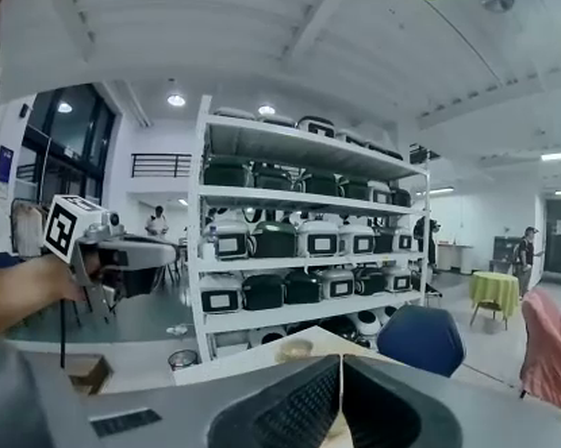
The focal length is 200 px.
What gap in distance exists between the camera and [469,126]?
2.057 meters

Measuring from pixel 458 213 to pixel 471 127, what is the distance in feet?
9.392

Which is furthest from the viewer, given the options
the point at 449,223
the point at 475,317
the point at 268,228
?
the point at 449,223

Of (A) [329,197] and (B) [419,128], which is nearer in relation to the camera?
(A) [329,197]

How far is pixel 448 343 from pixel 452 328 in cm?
7.8

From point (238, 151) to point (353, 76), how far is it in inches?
58.49

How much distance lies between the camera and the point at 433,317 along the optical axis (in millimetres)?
743

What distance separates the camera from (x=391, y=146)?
226.2 cm

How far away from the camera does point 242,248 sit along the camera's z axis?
1.418m

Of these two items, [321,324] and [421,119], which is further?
[421,119]

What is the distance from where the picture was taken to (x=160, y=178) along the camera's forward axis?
688.9cm

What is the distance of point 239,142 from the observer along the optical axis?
4.908ft

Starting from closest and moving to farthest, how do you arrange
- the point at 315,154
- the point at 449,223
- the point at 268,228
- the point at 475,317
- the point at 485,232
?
the point at 268,228
the point at 315,154
the point at 475,317
the point at 485,232
the point at 449,223

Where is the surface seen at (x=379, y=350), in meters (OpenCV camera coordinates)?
(0.472, 0.644, 0.822)

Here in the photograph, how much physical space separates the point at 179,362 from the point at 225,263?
3.224 feet

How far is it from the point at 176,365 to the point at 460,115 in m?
3.792

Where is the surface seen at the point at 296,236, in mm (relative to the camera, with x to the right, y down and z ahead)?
(110, 88, 1425)

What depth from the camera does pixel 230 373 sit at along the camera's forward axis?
0.556m

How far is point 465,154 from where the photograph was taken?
9.148ft

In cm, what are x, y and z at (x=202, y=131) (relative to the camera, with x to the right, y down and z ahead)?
(-46.8, -53.4, 119.3)

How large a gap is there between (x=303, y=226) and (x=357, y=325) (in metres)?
1.055

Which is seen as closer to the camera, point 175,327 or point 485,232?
point 175,327

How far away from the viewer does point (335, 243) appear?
144.8 centimetres
